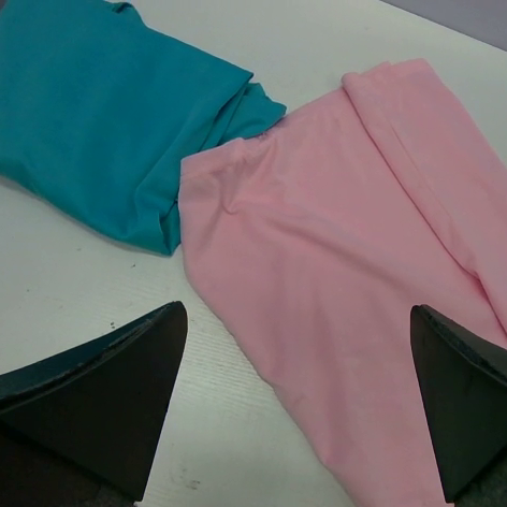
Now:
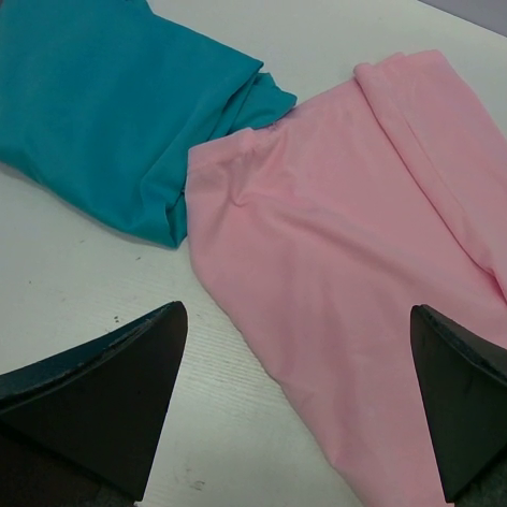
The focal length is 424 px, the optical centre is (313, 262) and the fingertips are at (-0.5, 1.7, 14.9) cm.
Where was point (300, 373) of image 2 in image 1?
[291, 375]
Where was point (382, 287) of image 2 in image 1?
[371, 291]
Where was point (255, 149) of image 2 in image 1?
[245, 159]
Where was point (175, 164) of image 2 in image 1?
[168, 174]
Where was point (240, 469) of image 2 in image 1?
[234, 469]
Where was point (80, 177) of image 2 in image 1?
[76, 188]
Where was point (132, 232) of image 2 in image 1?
[127, 241]
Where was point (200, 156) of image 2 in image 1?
[192, 166]
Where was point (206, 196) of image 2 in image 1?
[199, 204]
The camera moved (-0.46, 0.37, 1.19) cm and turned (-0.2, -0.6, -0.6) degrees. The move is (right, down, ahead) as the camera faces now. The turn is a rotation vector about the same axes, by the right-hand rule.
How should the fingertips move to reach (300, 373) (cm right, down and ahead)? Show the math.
Same point in image 1: (291, 375)
Lens distortion: small
Without the rotation = (291, 375) rotated by (0.2, 0.6, 0.6) degrees = (294, 373)
Disparity in x = 294 - 300 = -6 px, too small to triangulate
Estimated depth ≈ 33.6 cm
Right of the camera = (x - centre x) × depth / focal length = (300 - 313) × 33.6 / 424 = -1.0 cm
Down from the camera = (y - centre y) × depth / focal length = (373 - 262) × 33.6 / 424 = 8.8 cm
From the fingertips = (right, down, depth) - fingertips = (-1.0, 8.8, 33.6) - (-0.5, 1.7, 14.9) = (-0.5, 7.1, 18.7) cm
Would closing now pinch that exact spot? no
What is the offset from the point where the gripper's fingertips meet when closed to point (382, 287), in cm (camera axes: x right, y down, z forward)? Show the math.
Same point in image 1: (371, 291)
Lens distortion: small
Without the rotation = (371, 291) rotated by (0.2, 0.6, 0.6) degrees = (375, 290)
Disparity in x = 375 - 382 = -7 px, too small to triangulate
Estimated depth ≈ 37.3 cm
Right of the camera = (x - centre x) × depth / focal length = (382 - 313) × 37.3 / 424 = 6.1 cm
Down from the camera = (y - centre y) × depth / focal length = (287 - 262) × 37.3 / 424 = 2.2 cm
From the fingertips = (right, down, depth) - fingertips = (6.1, 2.2, 37.3) - (-0.5, 1.7, 14.9) = (6.6, 0.5, 22.4) cm
Would closing now pinch that exact spot? no
